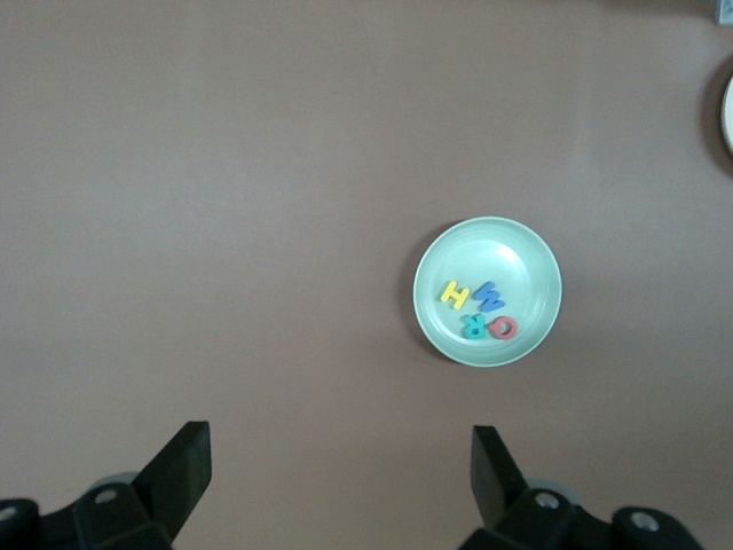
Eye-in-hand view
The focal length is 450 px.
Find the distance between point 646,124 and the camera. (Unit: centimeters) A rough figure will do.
It's about 60cm away.
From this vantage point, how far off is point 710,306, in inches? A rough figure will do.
The depth is 25in.
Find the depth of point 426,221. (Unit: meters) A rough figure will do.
Looks like 0.60m.
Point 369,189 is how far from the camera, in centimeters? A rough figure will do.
Close to 59cm.
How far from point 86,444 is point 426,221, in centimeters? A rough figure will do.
roughly 55cm
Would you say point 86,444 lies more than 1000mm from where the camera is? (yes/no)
no
